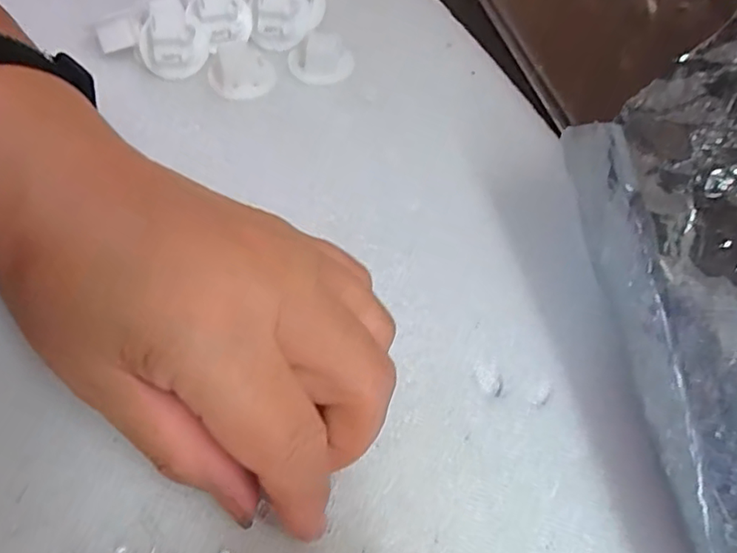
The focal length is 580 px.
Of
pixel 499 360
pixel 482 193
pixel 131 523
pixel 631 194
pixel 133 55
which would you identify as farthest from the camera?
pixel 133 55

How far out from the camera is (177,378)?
0.131 m

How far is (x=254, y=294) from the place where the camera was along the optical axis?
0.455 feet

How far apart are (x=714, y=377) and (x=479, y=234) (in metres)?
0.093

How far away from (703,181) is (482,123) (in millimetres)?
113

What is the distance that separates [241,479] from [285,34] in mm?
219

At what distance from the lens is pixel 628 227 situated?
0.193 meters

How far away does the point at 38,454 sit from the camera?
17.1 cm

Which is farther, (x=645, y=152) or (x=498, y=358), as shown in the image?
(x=498, y=358)

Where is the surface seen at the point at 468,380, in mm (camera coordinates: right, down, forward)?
(35, 37, 211)

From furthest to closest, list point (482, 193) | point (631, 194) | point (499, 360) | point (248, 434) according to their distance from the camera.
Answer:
point (482, 193), point (499, 360), point (631, 194), point (248, 434)

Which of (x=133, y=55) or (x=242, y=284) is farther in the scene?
(x=133, y=55)

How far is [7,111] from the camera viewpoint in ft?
0.517

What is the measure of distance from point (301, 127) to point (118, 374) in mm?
167

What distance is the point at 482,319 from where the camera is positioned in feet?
0.730

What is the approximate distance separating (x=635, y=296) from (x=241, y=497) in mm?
135

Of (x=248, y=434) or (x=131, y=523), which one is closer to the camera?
(x=248, y=434)

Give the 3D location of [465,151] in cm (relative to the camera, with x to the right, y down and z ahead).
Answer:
(4.2, -5.6, 26.4)

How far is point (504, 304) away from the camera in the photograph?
22.4 cm

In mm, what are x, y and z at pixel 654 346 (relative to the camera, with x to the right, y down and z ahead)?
(87, 22, 191)

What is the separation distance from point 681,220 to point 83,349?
17.4 cm

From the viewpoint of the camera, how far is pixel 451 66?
1.003 ft

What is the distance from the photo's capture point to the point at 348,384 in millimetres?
146
